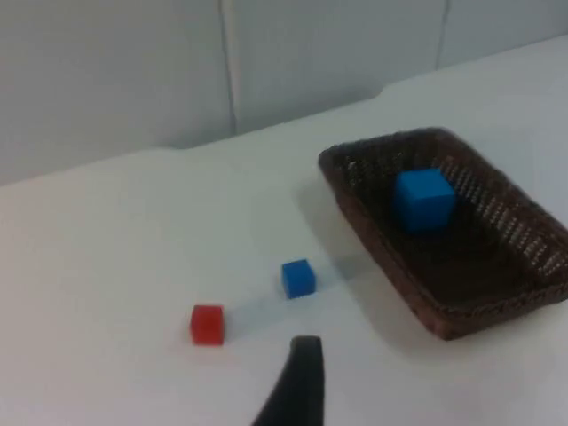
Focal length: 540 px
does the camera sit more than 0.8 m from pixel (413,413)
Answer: No
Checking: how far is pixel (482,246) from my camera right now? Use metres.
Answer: 0.62
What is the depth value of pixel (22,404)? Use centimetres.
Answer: 48
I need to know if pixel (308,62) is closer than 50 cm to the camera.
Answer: No
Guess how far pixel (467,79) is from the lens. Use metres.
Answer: 0.96
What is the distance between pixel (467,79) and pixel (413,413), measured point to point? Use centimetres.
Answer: 68
